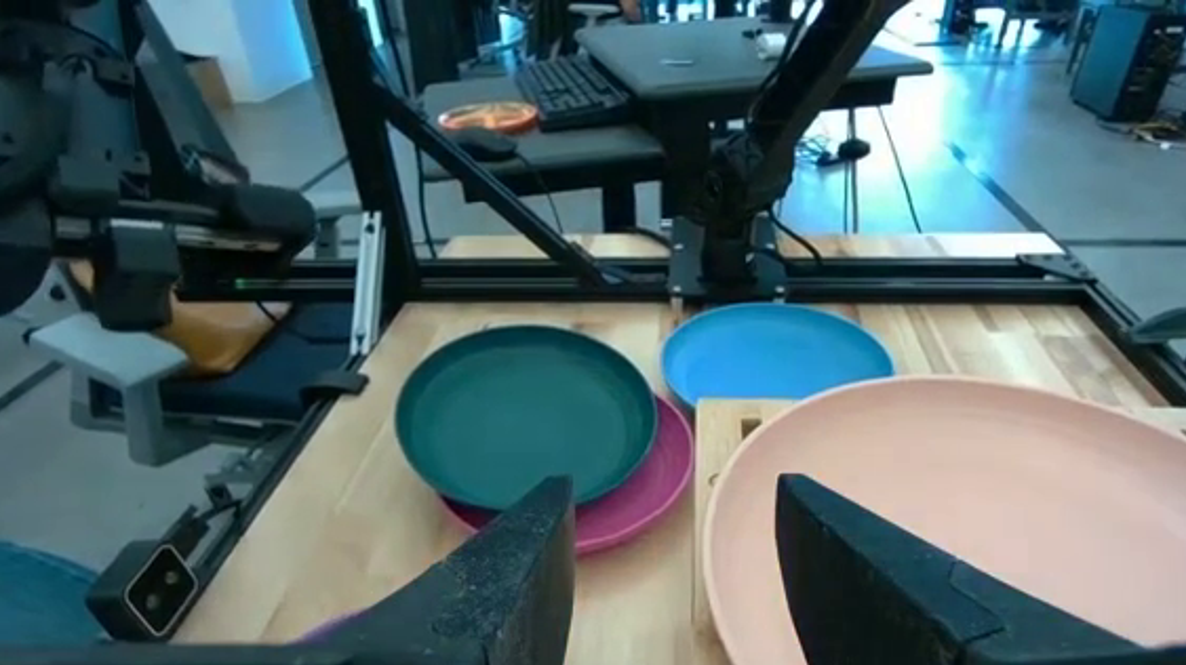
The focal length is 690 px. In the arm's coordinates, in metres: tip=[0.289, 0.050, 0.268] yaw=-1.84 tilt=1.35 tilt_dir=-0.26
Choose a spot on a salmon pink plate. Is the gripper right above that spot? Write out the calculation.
Salmon pink plate: pixel (1094, 508)
Where the gripper would land: below the picture
Gap right in the picture ≈ 0.162 m
Gap up in the picture ≈ 0.103 m
Picture right, in the arm's axes = (cos(yaw), sin(yaw)) = (cos(-1.84), sin(-1.84)) = (-0.266, -0.964)
Picture up, in the arm's axes = (-sin(yaw), cos(yaw)) = (0.964, -0.266)
Move = gap right * picture right + gap up * picture up = 0.162 * (-0.266, -0.964) + 0.103 * (0.964, -0.266) = (0.056, -0.184) m
Goal = tip + move = (0.289, 0.050) + (0.056, -0.184) = (0.345, -0.134) m
Length of the move = sqrt(0.056^2 + (-0.184)^2) = 0.192 m
Lined up (within 0.02 m)? 0.192 >= 0.02, so no
